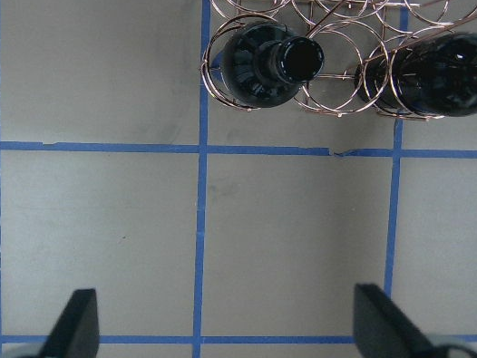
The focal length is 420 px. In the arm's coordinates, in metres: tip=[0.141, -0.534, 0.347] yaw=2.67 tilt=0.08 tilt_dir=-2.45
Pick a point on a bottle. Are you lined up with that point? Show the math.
Bottle: at (268, 62)
Spot straight below the gripper: (194, 182)
Offset right in the picture ≈ 0.043 m
Offset up in the picture ≈ 0.106 m
Picture right, in the arm's axes = (cos(yaw), sin(yaw)) = (cos(2.67), sin(2.67)) = (-0.891, 0.454)
Picture up, in the arm's axes = (-sin(yaw), cos(yaw)) = (-0.454, -0.891)
Move = offset right × picture right + offset up × picture up = 0.043 × (-0.891, 0.454) + 0.106 × (-0.454, -0.891) = (-0.086, -0.075) m
Target = tip + move = (0.141, -0.534) + (-0.086, -0.075) = (0.055, -0.609) m
Length of the move = √((-0.086)² + (-0.075)²) = 0.114 m
Lined up (within 0.02 m)? 0.114 ≥ 0.02, so no
